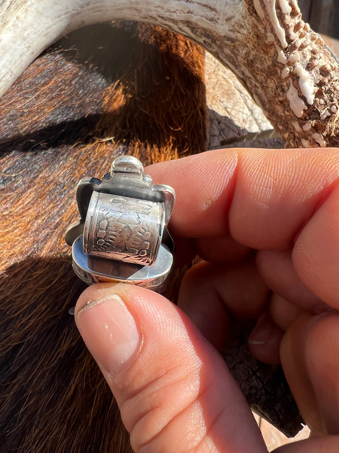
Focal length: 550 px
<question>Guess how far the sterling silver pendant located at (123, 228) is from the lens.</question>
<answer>11.4 centimeters</answer>
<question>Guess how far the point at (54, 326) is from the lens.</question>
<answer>14.8 centimeters</answer>
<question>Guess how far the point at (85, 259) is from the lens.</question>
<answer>12.0 centimeters</answer>
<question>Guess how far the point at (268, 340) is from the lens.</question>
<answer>15.4 centimeters</answer>
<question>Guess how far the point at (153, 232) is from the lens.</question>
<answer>11.4 centimeters</answer>
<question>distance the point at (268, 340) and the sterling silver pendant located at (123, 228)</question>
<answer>6.4 centimeters</answer>
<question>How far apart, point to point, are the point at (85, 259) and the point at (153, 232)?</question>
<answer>1.8 centimeters</answer>
